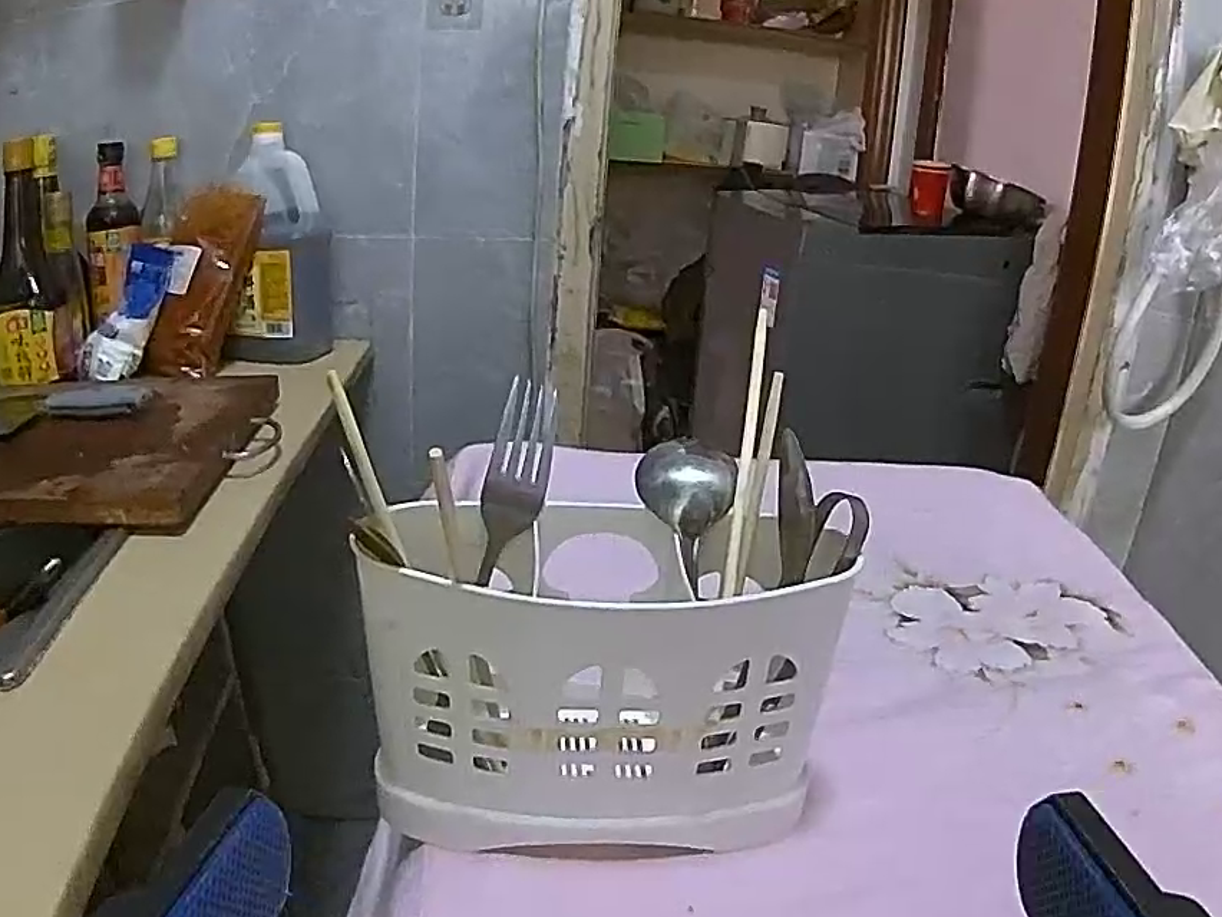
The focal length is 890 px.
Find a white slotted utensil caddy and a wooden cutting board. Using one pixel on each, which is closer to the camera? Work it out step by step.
White slotted utensil caddy: at (605, 696), depth ≈ 31.0 cm
Wooden cutting board: at (68, 459), depth ≈ 54.3 cm
Depths: 31.0 < 54.3
Closer: white slotted utensil caddy
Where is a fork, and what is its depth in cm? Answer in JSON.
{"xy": [515, 467], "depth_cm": 34.6}
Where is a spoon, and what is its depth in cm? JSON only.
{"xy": [687, 488], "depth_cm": 35.8}
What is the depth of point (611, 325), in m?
2.124
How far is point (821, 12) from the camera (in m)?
1.954
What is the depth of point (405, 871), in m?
0.340
